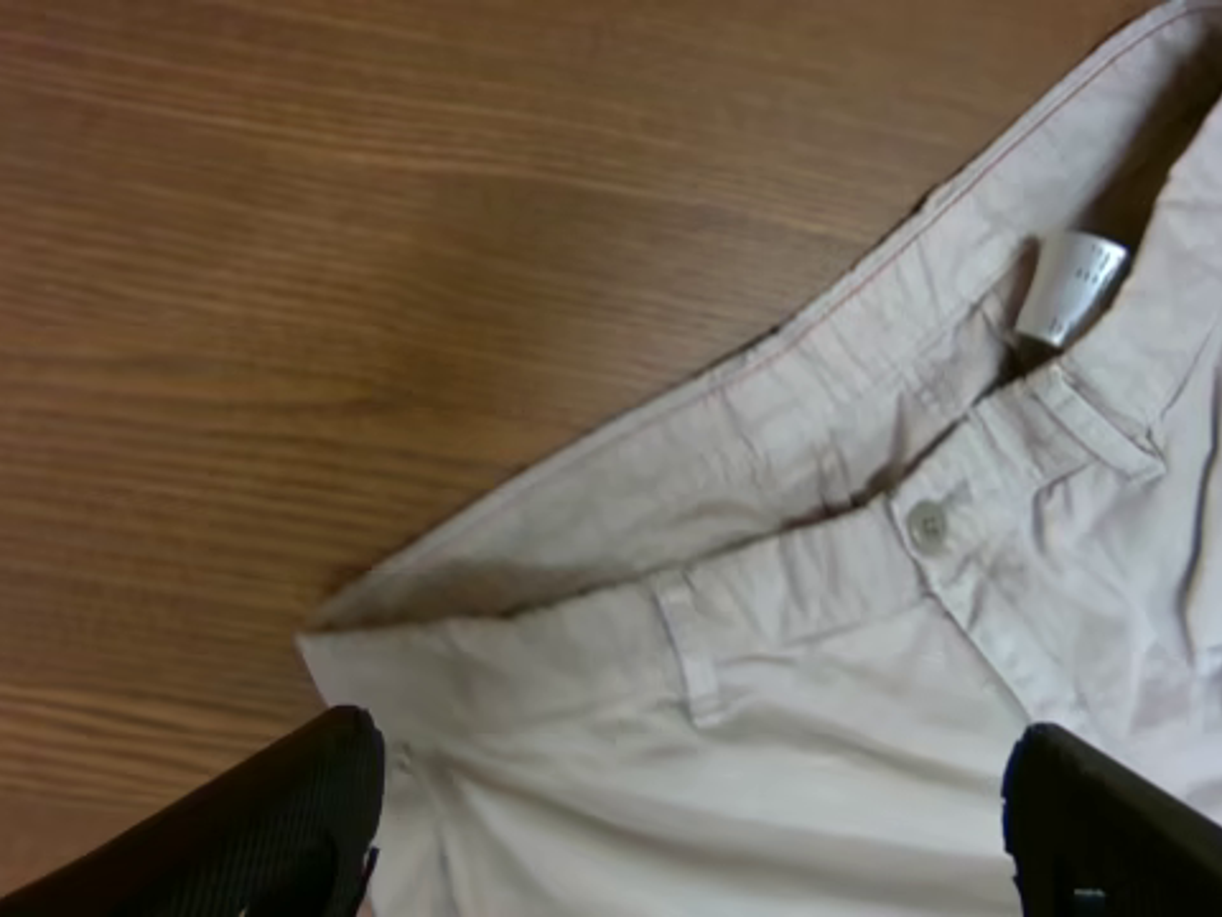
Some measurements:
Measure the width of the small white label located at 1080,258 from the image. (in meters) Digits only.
0.026
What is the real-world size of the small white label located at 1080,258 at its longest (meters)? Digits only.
0.041
